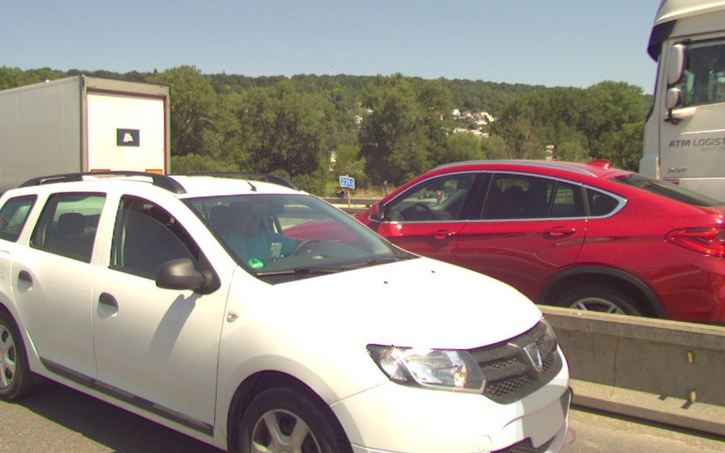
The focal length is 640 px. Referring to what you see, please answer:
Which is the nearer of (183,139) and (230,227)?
(230,227)

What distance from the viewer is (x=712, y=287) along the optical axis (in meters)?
4.59

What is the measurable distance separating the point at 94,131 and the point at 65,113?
3.80ft

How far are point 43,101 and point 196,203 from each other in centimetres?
1257

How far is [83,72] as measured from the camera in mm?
14251

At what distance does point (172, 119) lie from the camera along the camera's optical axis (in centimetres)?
1626

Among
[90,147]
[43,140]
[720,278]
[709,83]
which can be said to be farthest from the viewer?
[43,140]

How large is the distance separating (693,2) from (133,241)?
6.36 metres

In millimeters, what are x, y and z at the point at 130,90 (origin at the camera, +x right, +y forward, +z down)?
(-5741, 15069, -3261)

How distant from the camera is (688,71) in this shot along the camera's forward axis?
7293 mm

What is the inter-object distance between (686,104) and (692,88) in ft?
0.62

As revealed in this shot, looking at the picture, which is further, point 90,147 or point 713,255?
point 90,147

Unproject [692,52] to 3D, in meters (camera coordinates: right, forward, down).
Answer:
(3.53, 7.23, -1.85)

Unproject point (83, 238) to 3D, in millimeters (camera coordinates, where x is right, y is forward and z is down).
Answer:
(-2327, 5140, 101)

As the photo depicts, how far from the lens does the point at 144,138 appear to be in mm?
15601

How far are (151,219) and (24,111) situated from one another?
510 inches

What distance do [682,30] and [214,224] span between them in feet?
19.0

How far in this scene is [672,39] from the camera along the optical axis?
7657mm

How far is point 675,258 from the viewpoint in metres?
4.66

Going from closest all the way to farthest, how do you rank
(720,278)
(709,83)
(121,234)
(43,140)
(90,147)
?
(720,278), (121,234), (709,83), (90,147), (43,140)

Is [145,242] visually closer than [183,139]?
Yes

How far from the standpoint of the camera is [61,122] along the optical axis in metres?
14.8

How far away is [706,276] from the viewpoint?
460cm
